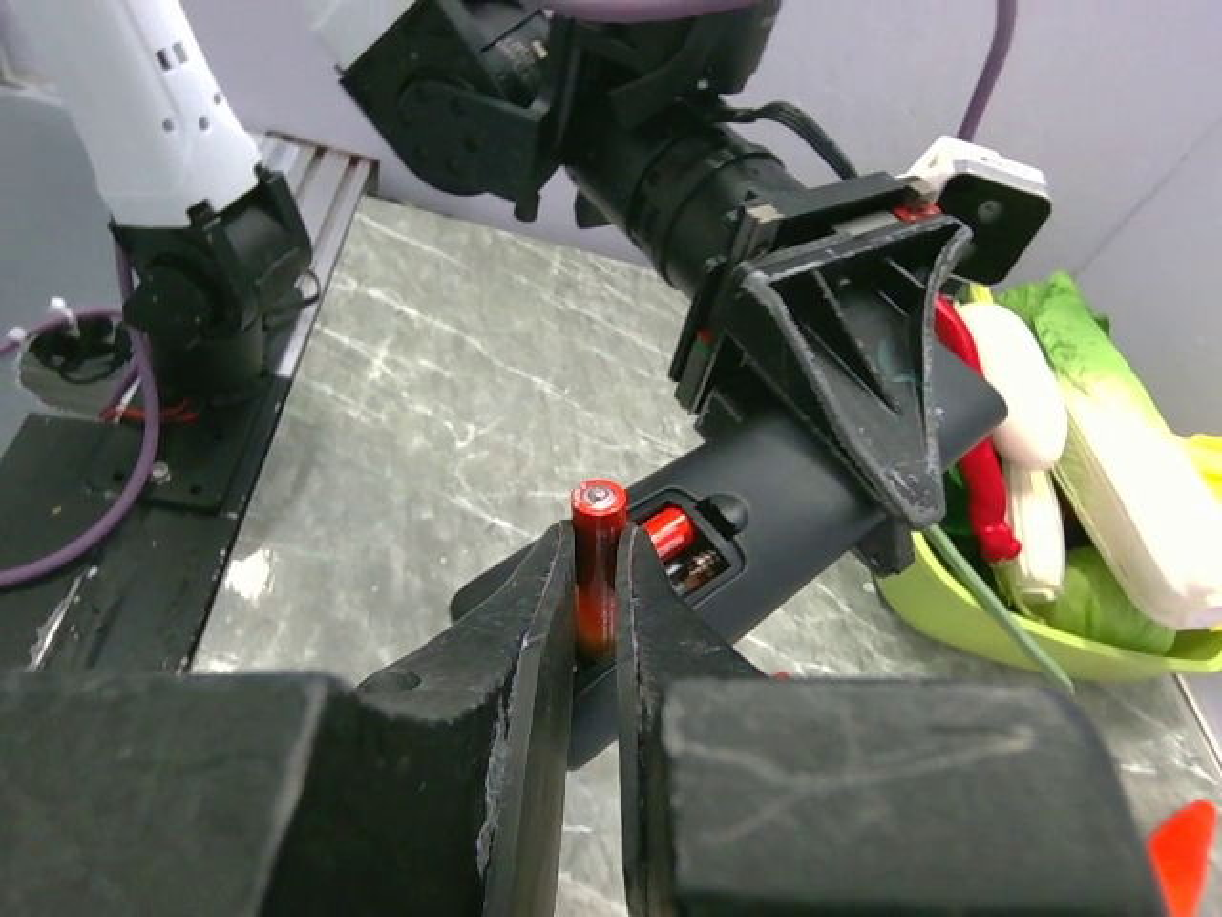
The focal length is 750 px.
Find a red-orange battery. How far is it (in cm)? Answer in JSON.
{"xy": [600, 501], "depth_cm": 14.0}
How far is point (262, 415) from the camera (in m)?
0.486
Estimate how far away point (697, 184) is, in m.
0.257
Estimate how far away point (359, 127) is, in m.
0.669
